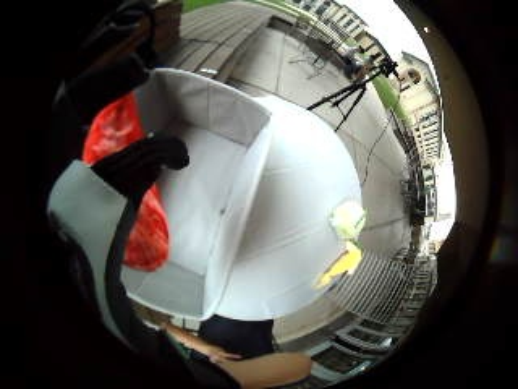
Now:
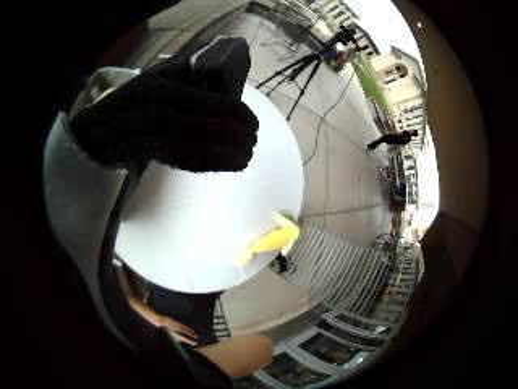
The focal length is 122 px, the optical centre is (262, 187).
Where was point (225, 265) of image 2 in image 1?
[306, 289]
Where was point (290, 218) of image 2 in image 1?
[352, 243]
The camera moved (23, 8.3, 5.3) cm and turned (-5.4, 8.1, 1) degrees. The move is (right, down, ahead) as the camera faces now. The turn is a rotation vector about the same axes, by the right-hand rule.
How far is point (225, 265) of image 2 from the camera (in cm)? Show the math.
In image 1: (306, 289)
Lens distortion: too large to triangulate
Depth: about 34.0 cm
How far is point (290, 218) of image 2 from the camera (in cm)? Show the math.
In image 1: (352, 243)
Lens distortion: too large to triangulate
Depth: about 45.9 cm
